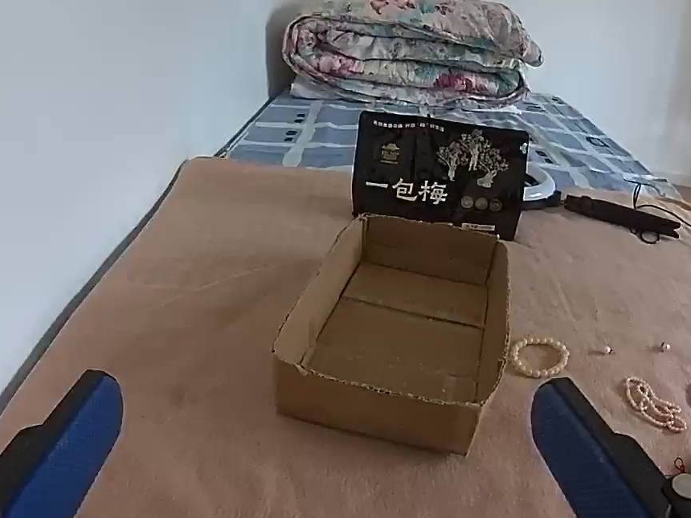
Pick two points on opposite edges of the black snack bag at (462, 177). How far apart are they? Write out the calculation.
Actual span ≈ 23.4 cm
Opposite edges: (354, 163), (523, 186)
Span in pixels = √((523 − 354)² + (186 − 163)²) = 171 px
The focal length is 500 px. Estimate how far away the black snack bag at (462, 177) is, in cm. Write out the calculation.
Depth = focal length × actual span ÷ span in pixels = 500 × 23.4 ÷ 171 = 68.4 cm
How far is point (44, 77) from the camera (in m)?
0.418
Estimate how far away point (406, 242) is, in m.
0.559
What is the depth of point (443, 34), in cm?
126.2
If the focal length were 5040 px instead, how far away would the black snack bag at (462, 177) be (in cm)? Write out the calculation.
Depth = focal length × actual span ÷ span in pixels = 5040 × 23.4 ÷ 171 = 689.7 cm
